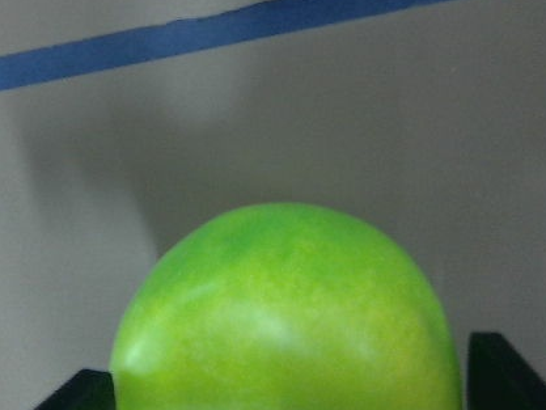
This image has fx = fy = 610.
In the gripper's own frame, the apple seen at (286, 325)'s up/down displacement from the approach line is 16 millimetres up.
